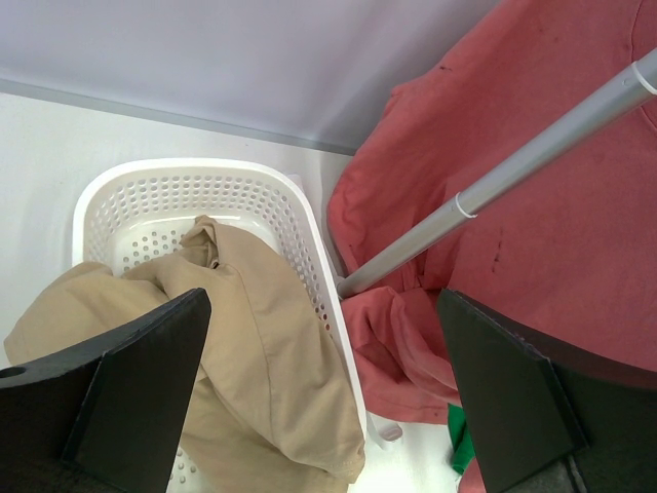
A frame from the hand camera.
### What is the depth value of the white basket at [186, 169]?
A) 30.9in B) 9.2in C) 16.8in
C

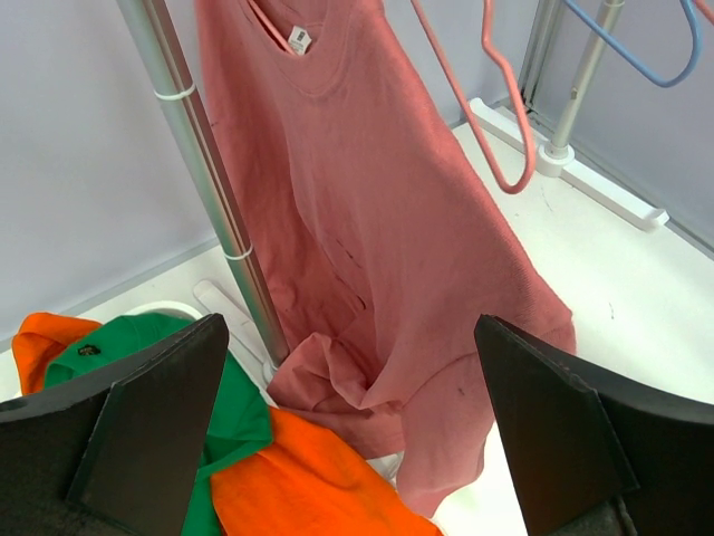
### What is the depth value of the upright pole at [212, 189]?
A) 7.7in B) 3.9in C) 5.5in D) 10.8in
D

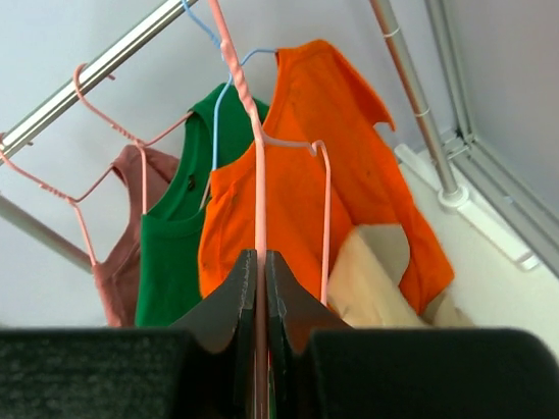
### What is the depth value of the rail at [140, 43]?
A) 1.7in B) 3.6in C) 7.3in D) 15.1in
D

